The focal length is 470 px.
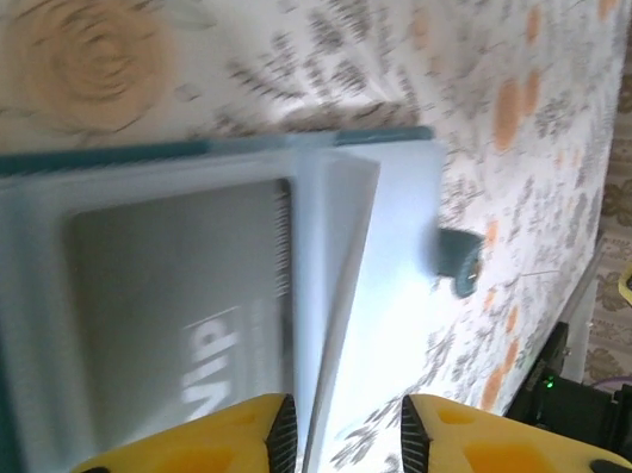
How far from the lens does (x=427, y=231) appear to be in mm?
160

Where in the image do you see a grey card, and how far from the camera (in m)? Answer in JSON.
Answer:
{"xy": [181, 316], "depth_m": 0.098}

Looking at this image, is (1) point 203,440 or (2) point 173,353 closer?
(1) point 203,440

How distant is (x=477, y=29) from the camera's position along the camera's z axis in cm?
20.4

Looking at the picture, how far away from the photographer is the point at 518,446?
68 mm

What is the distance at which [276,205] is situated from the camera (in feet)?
0.366

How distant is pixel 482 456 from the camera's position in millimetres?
67

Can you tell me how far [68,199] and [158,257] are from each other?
19mm

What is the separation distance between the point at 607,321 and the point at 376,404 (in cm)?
65.5

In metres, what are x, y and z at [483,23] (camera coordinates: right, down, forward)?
(0.076, -0.097, 0.207)

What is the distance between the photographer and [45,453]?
0.280 ft

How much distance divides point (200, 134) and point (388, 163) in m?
0.056

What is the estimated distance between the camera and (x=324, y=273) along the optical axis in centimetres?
12.9

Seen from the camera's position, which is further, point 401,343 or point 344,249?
point 401,343

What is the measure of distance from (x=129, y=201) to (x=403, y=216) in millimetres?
88

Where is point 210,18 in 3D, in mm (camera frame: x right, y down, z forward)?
(-23, -48, 103)

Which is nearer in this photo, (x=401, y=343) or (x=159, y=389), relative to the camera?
(x=159, y=389)

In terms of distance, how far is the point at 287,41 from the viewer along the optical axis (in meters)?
0.122
